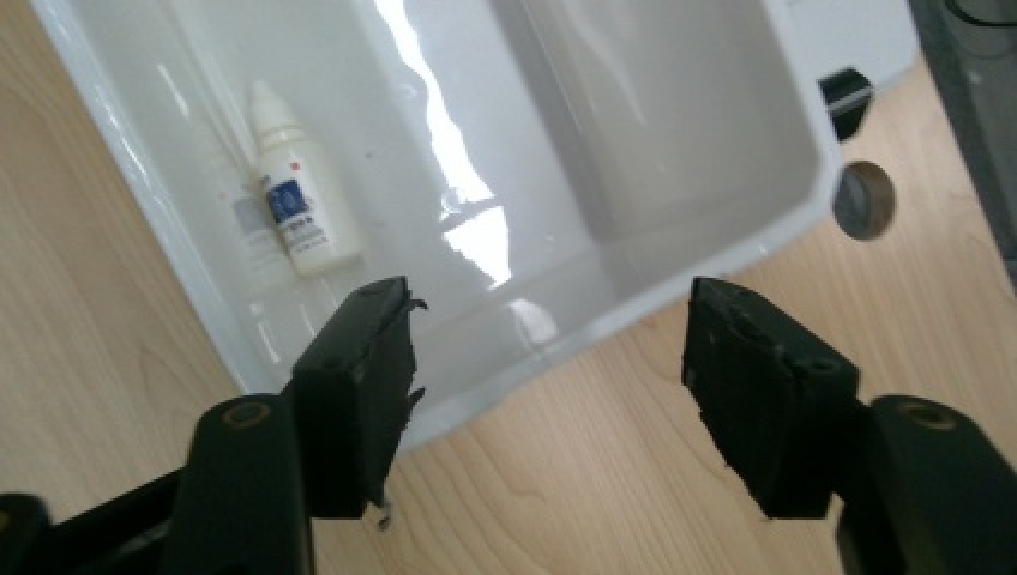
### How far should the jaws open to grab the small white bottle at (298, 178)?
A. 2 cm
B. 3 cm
B

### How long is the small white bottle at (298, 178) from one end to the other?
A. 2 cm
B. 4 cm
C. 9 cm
C

